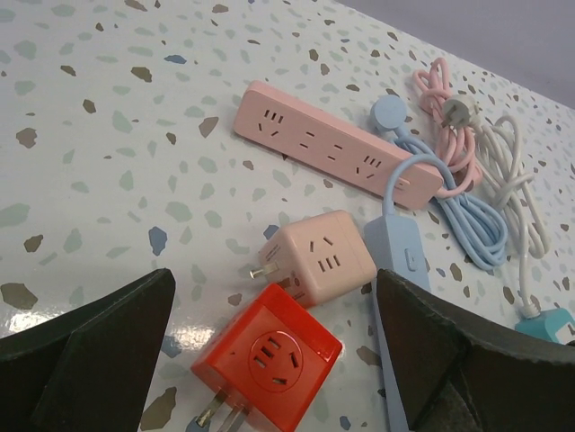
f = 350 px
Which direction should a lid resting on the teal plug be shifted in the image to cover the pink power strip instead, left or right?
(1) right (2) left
2
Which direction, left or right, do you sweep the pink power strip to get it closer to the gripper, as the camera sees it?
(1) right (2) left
2
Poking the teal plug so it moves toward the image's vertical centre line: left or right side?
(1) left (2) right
2
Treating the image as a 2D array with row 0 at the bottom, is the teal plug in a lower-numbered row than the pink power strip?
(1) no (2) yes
2
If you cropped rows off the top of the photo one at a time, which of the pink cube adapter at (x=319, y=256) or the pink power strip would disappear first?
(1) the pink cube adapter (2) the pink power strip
2
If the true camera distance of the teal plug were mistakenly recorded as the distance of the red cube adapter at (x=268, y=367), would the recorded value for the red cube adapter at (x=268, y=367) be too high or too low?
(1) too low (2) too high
2
